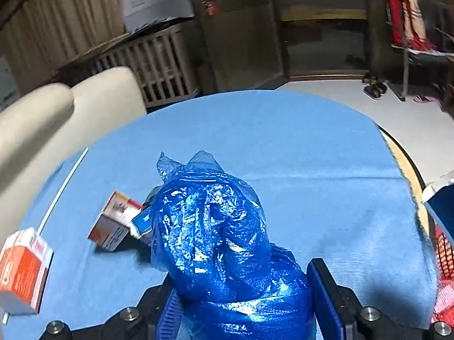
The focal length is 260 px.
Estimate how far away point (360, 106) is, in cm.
182.7
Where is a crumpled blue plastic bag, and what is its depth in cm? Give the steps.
Position in the image: (229, 262)
Edges: (176, 290), (269, 241)
Apparent size = sqrt((269 - 176)^2 + (290 - 241)^2) = 105 px
Real size ≈ 4.2 cm
Distance = focal length * real size / apparent size = 260 * 4.2 / 105 = 10.4 cm
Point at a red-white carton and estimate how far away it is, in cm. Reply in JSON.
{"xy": [112, 222], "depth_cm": 30.9}
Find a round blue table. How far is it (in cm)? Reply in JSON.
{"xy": [289, 143], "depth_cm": 47.1}
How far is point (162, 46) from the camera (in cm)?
176.0
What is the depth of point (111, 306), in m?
0.281
